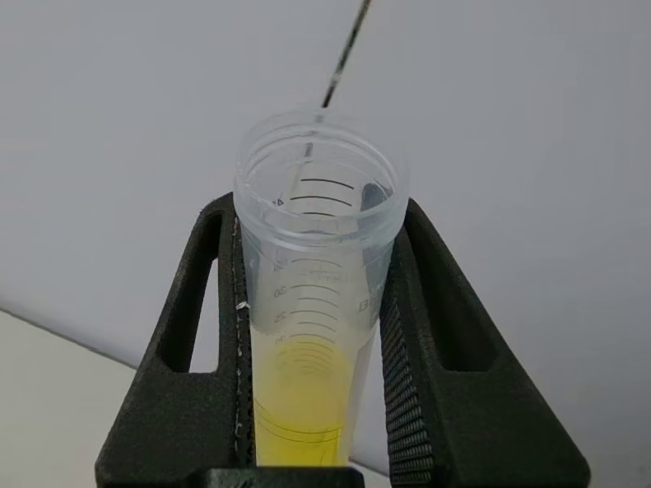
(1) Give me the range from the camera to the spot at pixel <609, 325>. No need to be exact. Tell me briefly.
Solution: Roughly 43cm from the viewpoint.
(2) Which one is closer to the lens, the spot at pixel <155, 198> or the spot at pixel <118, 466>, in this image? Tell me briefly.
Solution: Should be the spot at pixel <118, 466>.
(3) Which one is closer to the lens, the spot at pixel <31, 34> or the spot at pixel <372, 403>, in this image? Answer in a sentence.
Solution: The spot at pixel <31, 34> is closer.
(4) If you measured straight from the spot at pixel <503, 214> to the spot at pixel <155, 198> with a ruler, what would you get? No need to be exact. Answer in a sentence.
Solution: I get 27cm.
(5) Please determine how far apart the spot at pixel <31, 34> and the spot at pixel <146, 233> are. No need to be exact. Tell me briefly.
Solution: About 18cm apart.
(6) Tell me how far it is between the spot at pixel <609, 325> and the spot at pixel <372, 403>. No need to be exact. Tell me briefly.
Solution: About 21cm, straight-line.
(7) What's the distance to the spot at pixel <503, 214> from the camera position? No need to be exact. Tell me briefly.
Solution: 40cm from the camera.
